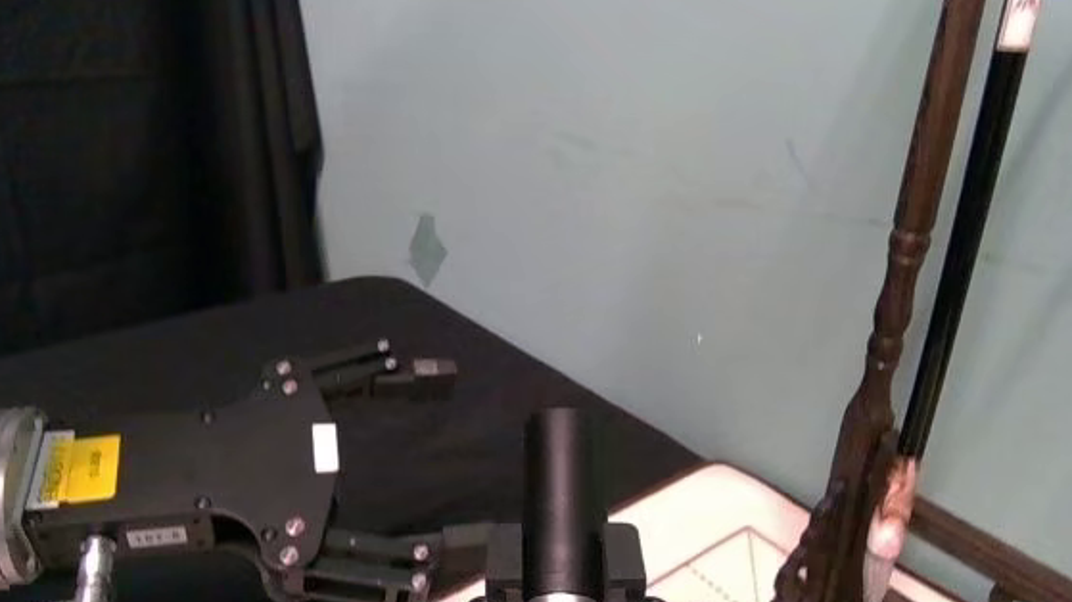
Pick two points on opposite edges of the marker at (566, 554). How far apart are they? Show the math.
True size ~ 1.5 cm
Edge pixels: (524, 554), (599, 554)
Size in pixels = 599 - 524 = 75 px
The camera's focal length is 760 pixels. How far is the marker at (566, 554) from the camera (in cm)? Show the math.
Distance = focal length * true size / size in pixels = 760 * 1.5 / 75 = 15.2 cm
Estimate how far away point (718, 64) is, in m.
0.42
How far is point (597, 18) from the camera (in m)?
0.48
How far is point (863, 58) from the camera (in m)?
0.36
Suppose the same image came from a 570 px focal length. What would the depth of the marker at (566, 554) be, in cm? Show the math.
Distance = focal length * true size / size in pixels = 570 * 1.5 / 75 = 11.4 cm
